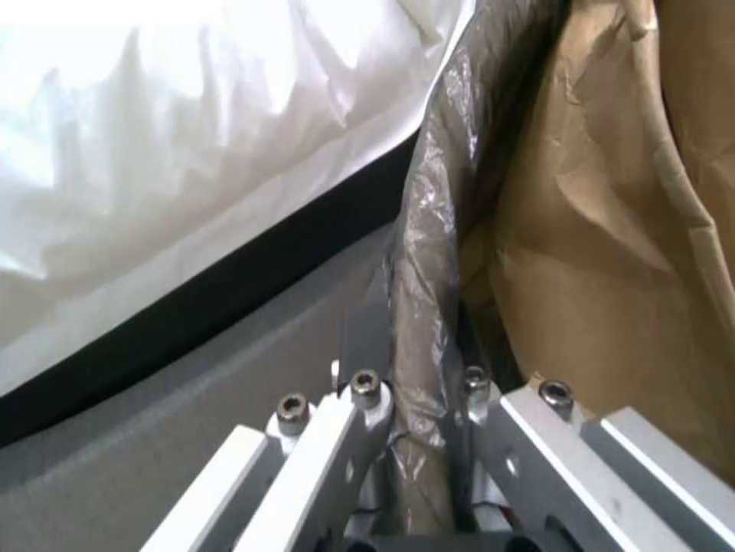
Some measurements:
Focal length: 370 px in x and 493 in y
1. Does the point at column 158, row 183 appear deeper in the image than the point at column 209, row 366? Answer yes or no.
no
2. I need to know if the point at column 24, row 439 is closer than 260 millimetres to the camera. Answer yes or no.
no
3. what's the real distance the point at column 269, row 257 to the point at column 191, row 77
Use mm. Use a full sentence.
The Euclidean distance from the point at column 269, row 257 to the point at column 191, row 77 measures 183 millimetres.
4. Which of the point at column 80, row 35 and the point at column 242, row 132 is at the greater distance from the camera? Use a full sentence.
When the point at column 80, row 35 and the point at column 242, row 132 are compared by camera distance, the farther is the point at column 242, row 132.
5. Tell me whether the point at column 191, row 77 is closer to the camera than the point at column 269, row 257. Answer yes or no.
yes
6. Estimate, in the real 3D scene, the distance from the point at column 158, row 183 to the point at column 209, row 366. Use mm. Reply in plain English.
Straight-line distance, the point at column 158, row 183 to the point at column 209, row 366: 199 millimetres.
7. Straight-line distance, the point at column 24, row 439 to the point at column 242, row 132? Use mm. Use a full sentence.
The distance of the point at column 24, row 439 from the point at column 242, row 132 is about 322 millimetres.
